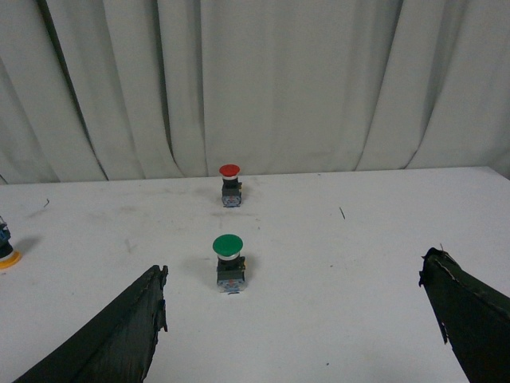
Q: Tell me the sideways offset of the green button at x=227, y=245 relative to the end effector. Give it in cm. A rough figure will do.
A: left: 4
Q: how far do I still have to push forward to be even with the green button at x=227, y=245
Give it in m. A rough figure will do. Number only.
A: 0.24
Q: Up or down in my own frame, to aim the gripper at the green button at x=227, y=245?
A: down
